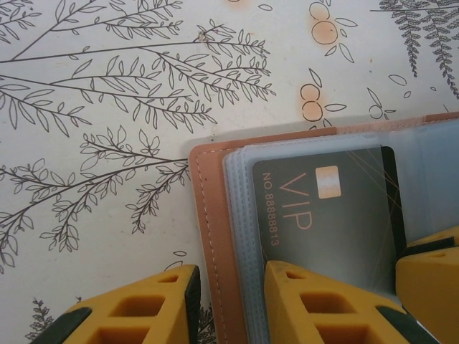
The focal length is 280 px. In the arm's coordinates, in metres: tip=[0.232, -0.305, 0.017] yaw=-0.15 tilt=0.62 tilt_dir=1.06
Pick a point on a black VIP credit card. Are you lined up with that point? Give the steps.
Black VIP credit card: pixel (328, 207)
Going straight down, the gripper lands at: (231, 276)
Gap right in the picture ~ 0.033 m
Gap up in the picture ~ 0.022 m
Picture right, in the arm's axes = (cos(yaw), sin(yaw)) = (cos(-0.15), sin(-0.15)) = (0.989, -0.149)
Picture up, in the arm's axes = (-sin(yaw), cos(yaw)) = (0.149, 0.989)
Move = gap right * picture right + gap up * picture up = 0.033 * (0.989, -0.149) + 0.022 * (0.149, 0.989) = (0.036, 0.017) m
New position = tip + move = (0.232, -0.305) + (0.036, 0.017) = (0.268, -0.288) m
Distance to move = sqrt(0.036**2 + 0.017**2) = 0.040 m
Lined up (within 0.02 m)? 0.040 >= 0.02, so no
